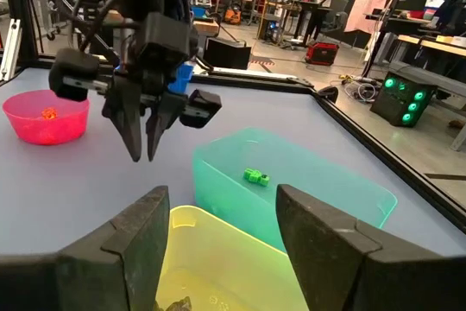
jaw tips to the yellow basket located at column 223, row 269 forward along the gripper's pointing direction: 8.9 cm
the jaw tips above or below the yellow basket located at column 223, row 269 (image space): Above
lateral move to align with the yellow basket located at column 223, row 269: 1.3 cm right
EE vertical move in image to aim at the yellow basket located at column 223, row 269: Down
